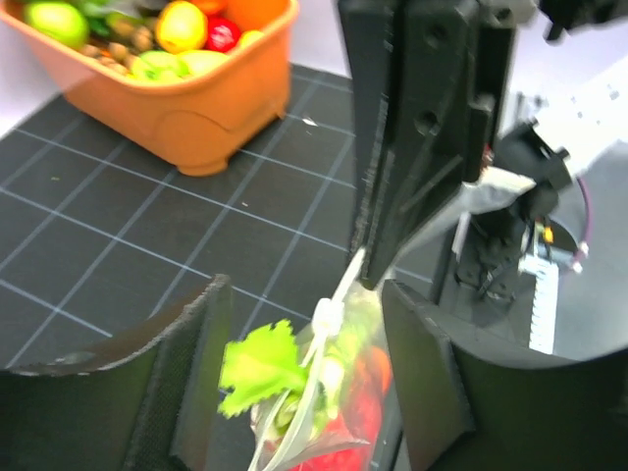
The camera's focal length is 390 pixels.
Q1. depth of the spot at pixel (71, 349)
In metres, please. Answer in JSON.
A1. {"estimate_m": 0.419}

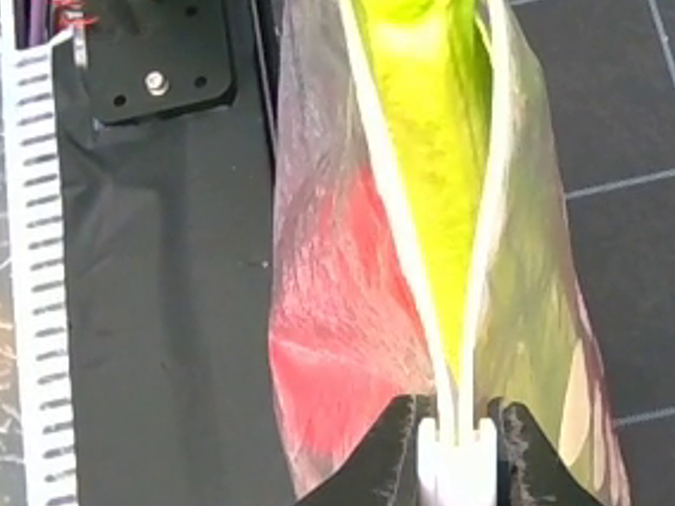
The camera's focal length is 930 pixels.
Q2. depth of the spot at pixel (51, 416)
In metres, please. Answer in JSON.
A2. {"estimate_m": 0.428}

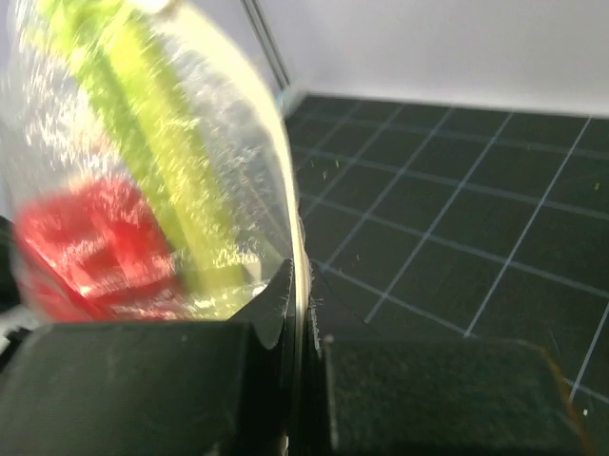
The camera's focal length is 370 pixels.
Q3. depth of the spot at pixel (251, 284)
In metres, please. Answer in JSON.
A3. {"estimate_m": 0.153}

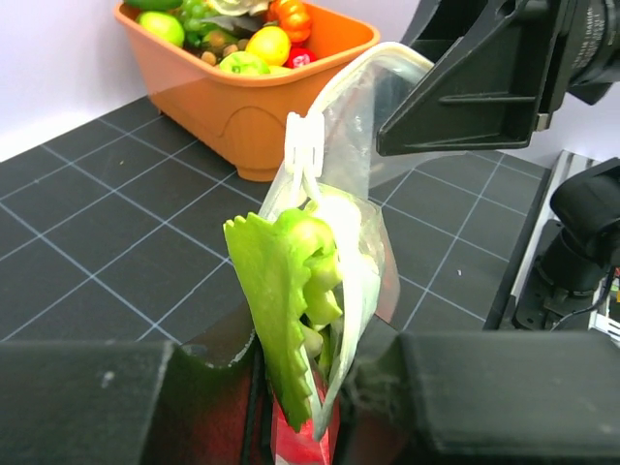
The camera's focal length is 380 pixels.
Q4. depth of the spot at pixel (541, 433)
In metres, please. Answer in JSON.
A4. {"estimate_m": 0.029}

